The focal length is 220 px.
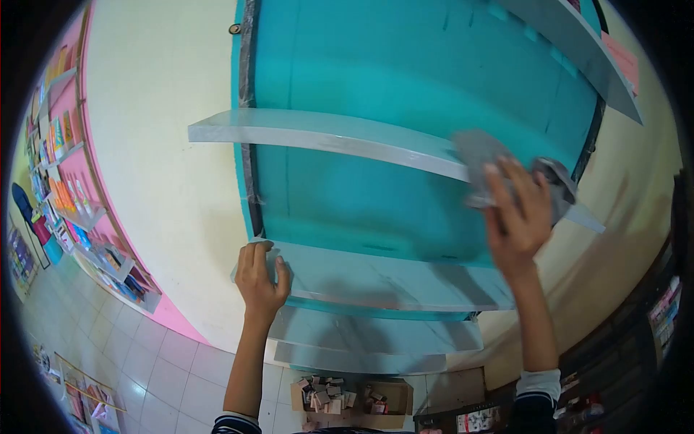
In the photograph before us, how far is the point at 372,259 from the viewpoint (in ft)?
1.290

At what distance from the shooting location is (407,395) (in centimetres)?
100.8

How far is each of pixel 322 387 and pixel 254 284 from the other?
94.8 cm

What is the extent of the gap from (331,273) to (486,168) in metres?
0.269

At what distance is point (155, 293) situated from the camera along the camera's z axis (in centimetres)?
66.3

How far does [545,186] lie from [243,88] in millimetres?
370

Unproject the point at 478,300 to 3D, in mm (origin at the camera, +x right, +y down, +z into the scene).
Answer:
(238, 138, 339)

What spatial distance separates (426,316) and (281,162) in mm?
534

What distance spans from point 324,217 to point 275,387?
1213mm

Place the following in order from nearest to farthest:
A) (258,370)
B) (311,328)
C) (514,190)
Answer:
1. (514,190)
2. (258,370)
3. (311,328)

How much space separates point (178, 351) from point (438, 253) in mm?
1646

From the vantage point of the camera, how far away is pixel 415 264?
15.61 inches

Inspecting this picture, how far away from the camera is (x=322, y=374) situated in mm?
997

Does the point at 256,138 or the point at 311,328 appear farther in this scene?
the point at 311,328

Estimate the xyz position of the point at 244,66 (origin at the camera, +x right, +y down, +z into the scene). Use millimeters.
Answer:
(-131, -198, 204)

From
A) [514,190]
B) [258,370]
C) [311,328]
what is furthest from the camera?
[311,328]

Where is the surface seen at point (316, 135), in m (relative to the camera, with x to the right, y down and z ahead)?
(-0.026, -0.072, 0.169)

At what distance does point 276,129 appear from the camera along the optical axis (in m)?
0.166

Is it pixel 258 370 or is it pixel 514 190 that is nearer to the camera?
pixel 514 190

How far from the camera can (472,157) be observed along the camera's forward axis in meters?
0.169

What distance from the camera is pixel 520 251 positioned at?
166mm

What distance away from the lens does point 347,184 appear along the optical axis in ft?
1.115
